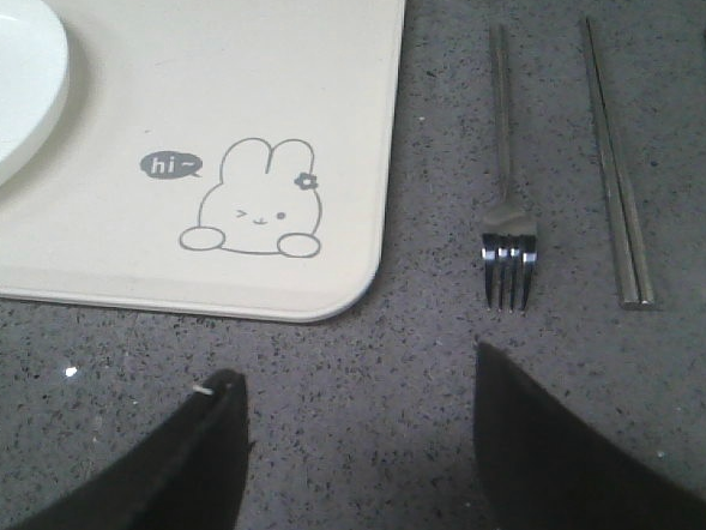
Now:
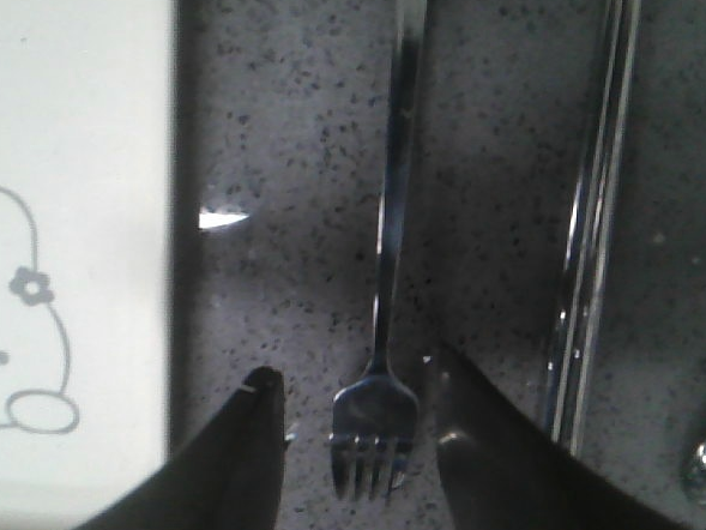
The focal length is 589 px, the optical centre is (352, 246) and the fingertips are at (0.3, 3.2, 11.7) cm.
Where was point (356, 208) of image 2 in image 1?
[482, 151]
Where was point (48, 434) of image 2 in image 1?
[299, 258]
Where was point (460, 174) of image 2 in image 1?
[535, 137]
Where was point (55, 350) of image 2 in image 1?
[313, 211]
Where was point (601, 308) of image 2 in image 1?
[632, 187]
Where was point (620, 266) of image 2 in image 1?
[636, 174]
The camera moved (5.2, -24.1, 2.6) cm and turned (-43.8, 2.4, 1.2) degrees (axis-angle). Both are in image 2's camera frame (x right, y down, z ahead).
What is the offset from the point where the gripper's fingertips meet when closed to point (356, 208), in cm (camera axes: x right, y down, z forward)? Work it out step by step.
Same point in image 1: (482, 151)
Lens distortion: small
Without the rotation = (482, 151) rotated by (43.8, -2.4, -1.2) degrees = (519, -534)
Disparity in y = -534 - 208 = -742 px
Pixels from centre = -534 - 246 = -780 px
Depth = (focal length × move down - pixels from centre × move ahead) / disparity = (589 × (-24.1) - (-780) × 2.6) / (-742) = (-14194.9 - (-2028)) / (-742) = -12166.9 / (-742) = 16.4 cm
Right of the camera = (x - centre x) × depth / focal length = (356 - 352) × 16.4 / 589 = 0.1 cm
Down from the camera = (y - centre y) × depth / focal length = (208 - 246) × 16.4 / 589 = -1.1 cm
Offset = (right, down, depth) - fingertips = (0.1, -1.1, 16.4) - (0.3, 3.2, 11.7) = (-0.2, -4.3, 4.7) cm
Would the fingertips close on that exact spot? no
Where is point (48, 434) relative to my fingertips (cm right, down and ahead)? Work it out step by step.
Same point in image 1: (299, 258)
Lens distortion: small
Without the rotation = (299, 258) rotated by (43.8, -2.4, -1.2) degrees = (243, -296)
Disparity in y = -296 - 434 = -730 px
Pixels from centre = -296 - 246 = -542 px
Depth = (focal length × move down - pixels from centre × move ahead) / disparity = (589 × (-24.1) - (-542) × 2.6) / (-730) = (-14194.9 - (-1409.2)) / (-730) = -12785.7 / (-730) = 17.5 cm
Right of the camera ≈ -8.9 cm
Down from the camera ≈ 5.5 cm
Offset = (right, down, depth) - fingertips = (-8.9, 5.5, 17.5) - (0.3, 3.2, 11.7) = (-9.2, 2.3, 5.8) cm
Would the fingertips close on that exact spot? no
